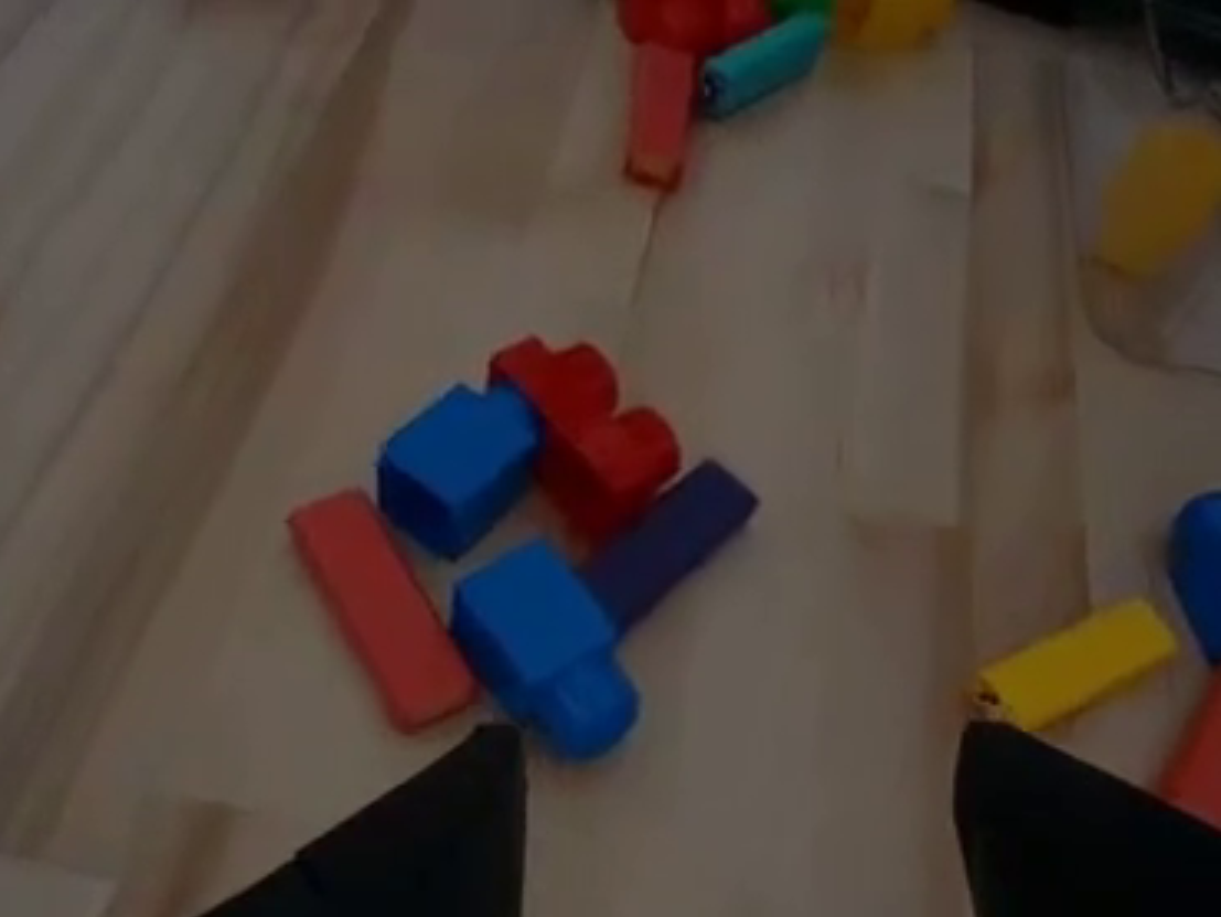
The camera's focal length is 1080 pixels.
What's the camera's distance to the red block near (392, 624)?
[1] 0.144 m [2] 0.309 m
2
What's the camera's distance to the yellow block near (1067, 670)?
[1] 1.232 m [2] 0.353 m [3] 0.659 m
2
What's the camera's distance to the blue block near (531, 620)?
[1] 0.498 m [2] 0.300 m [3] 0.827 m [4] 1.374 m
2
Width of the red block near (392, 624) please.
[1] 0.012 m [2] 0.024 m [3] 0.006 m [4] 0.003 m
2
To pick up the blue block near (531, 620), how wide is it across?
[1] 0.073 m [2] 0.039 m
2
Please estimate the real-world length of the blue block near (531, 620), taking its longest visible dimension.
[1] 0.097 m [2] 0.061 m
2
